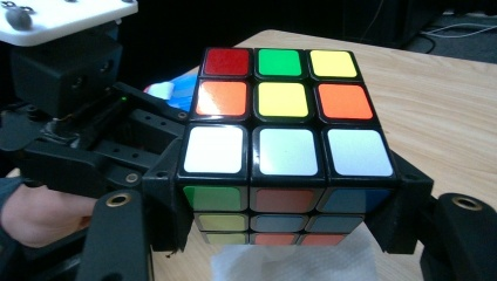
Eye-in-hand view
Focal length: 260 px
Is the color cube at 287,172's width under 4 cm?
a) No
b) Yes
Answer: a
